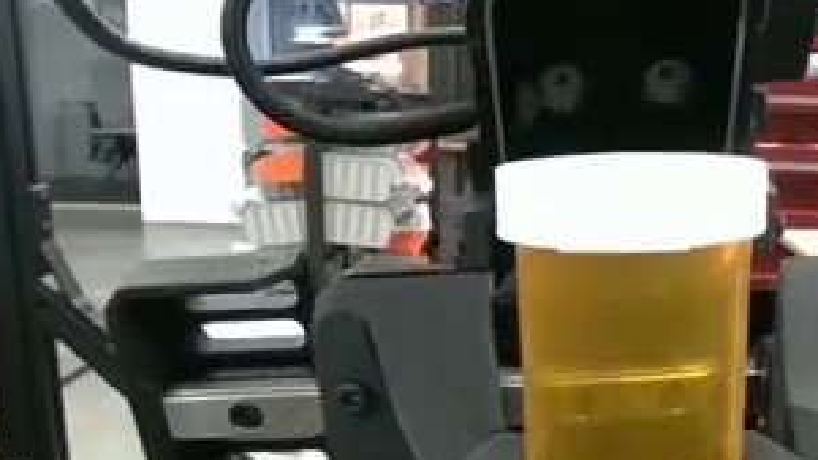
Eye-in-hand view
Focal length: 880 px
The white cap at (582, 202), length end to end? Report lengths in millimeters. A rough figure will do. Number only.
26

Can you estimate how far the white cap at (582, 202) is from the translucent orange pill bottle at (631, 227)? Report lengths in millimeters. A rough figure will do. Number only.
5

